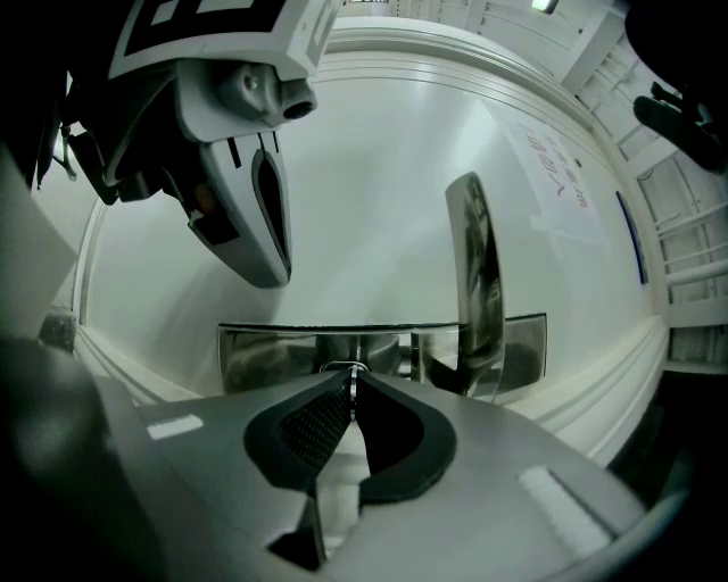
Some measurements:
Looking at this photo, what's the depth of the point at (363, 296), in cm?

14.4 cm

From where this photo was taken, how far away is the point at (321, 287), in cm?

14.6 cm

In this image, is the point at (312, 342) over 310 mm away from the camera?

Nope

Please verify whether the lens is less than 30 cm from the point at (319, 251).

Yep

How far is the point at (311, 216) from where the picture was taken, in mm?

156 mm

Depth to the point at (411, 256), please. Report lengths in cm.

14.7 cm

